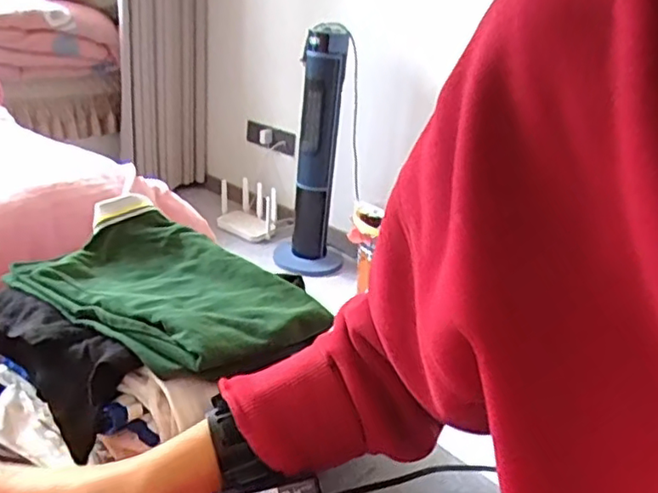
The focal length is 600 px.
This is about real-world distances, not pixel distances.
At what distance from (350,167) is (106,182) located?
4.251ft

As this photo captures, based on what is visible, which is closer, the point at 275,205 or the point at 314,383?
the point at 314,383

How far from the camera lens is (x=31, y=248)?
27.43 inches

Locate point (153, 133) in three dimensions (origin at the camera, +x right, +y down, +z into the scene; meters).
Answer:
(-0.813, -0.525, 2.786)

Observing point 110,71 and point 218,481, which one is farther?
point 110,71

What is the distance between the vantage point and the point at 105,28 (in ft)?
6.797

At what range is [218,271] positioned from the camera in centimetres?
56.6

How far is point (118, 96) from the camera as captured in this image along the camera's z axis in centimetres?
229.7

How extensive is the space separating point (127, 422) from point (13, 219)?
354 mm

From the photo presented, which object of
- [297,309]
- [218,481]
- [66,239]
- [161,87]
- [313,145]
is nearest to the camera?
[218,481]

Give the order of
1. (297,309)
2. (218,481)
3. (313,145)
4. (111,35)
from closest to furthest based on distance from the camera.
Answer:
(218,481) < (297,309) < (313,145) < (111,35)

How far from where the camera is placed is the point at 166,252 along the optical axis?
1.921ft

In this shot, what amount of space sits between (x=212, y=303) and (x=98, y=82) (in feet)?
6.177

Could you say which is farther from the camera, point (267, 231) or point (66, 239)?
point (267, 231)

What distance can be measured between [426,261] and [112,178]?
2.036 feet

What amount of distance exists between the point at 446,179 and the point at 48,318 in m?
0.360

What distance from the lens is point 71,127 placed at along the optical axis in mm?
2163

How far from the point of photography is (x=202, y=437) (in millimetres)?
384

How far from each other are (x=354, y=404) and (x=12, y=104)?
78.93 inches

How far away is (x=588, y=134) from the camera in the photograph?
0.202 metres

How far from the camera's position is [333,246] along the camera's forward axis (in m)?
2.030

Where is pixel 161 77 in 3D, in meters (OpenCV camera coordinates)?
(-0.774, -0.782, 2.790)

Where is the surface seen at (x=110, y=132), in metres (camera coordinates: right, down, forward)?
(-0.856, -0.447, 2.352)
